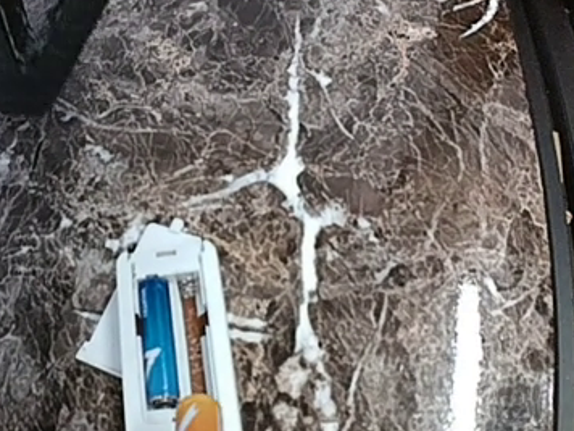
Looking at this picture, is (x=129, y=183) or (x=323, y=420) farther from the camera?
(x=129, y=183)

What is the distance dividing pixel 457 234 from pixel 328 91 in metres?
0.090

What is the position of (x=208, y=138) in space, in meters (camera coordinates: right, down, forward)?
(-0.034, -0.034, 0.239)

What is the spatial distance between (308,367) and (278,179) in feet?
0.258

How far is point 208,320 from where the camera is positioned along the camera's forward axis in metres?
0.176

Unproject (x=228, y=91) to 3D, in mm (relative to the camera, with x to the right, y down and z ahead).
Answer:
(-27, -58, 254)

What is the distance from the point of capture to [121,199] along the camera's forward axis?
0.223 meters

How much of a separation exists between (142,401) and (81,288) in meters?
0.063

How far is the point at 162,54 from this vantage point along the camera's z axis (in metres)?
0.268

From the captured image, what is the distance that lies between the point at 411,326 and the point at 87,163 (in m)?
0.152

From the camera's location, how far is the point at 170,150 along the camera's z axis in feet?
0.774

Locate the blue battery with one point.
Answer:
[160, 344]

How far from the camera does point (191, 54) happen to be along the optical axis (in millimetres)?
268

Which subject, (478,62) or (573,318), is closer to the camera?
(573,318)

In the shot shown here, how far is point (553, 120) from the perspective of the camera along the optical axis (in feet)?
0.819

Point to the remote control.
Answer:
[170, 254]

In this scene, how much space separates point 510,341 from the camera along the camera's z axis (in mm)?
191

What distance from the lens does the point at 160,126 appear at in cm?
24.3

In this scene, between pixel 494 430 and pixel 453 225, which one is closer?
pixel 494 430
